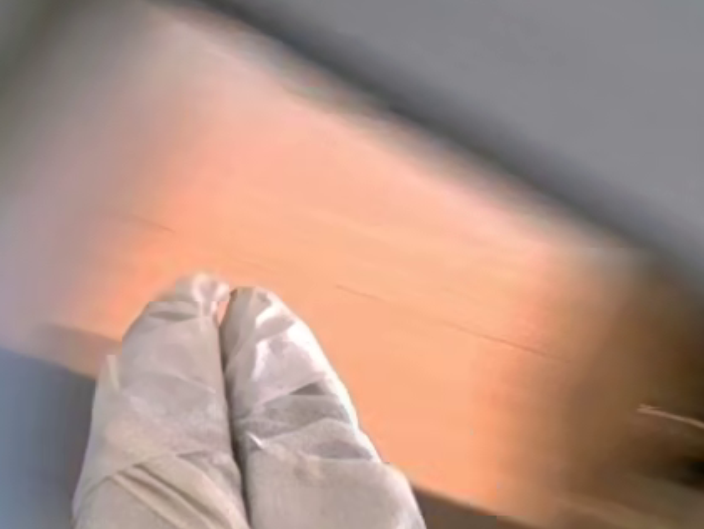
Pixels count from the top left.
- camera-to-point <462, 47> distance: 753 mm
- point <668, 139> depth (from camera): 783 mm
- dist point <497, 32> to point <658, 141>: 131 mm
